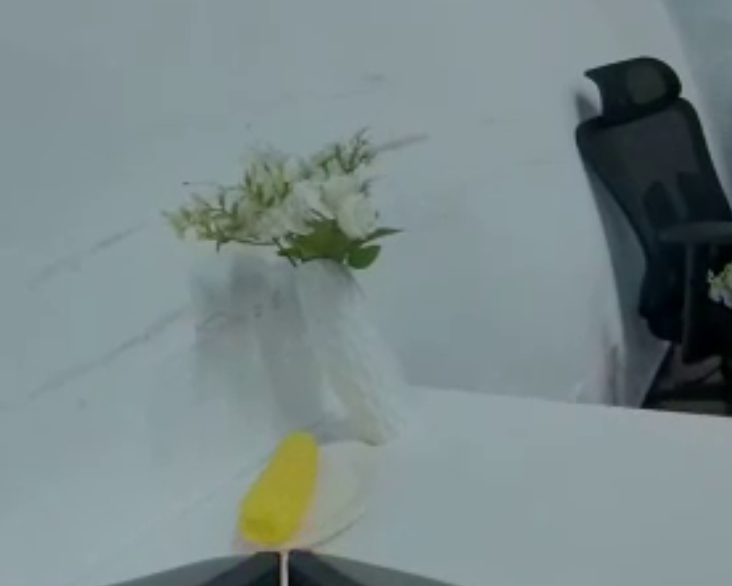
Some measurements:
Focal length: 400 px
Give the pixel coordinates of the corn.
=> (281, 487)
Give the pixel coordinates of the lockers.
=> I don't see the lockers anywhere in the frame.
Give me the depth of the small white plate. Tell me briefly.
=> Relative to the camera, the small white plate sits at a depth of 37.4 cm.
